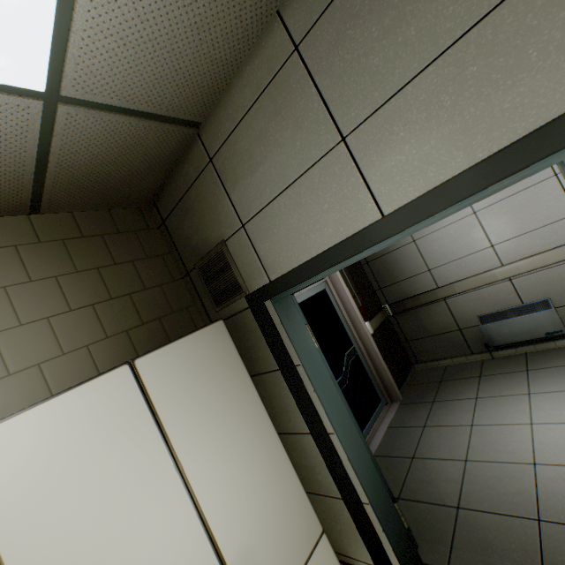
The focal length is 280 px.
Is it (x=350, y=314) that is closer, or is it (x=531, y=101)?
(x=531, y=101)

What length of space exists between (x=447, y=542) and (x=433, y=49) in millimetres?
2921

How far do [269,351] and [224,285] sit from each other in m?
0.59

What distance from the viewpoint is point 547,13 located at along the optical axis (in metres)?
0.84

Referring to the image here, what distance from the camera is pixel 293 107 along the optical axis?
1410mm

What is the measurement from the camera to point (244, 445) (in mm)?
1637

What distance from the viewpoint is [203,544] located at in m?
1.33

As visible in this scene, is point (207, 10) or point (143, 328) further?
point (143, 328)

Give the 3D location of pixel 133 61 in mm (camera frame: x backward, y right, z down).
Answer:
(-1245, -656, -975)

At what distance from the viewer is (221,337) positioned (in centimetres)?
179

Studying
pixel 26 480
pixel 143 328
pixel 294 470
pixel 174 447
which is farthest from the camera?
pixel 143 328

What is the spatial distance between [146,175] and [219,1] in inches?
46.7

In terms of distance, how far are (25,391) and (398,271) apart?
14.6ft

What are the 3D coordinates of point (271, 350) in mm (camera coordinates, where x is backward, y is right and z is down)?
(-1973, -77, 478)

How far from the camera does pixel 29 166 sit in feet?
4.94

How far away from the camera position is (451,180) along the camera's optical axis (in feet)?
3.55

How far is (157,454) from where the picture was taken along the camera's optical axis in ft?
4.39

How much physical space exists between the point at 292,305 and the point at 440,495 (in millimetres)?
2080

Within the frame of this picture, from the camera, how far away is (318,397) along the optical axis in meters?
1.85

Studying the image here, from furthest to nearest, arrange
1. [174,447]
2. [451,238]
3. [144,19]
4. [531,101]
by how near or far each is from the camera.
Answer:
[451,238]
[174,447]
[144,19]
[531,101]

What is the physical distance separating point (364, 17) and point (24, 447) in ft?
6.97

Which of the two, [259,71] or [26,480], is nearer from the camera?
[26,480]

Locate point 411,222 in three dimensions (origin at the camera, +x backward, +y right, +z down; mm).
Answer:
(-1205, 552, -258)
